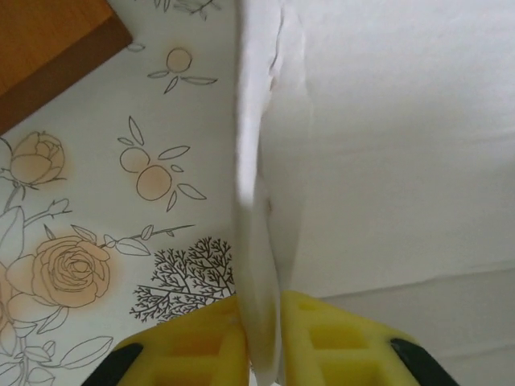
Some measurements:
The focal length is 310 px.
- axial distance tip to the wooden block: 2.5cm.
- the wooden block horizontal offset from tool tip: Left: 5.8cm.
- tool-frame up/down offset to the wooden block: Up: 7.2cm.
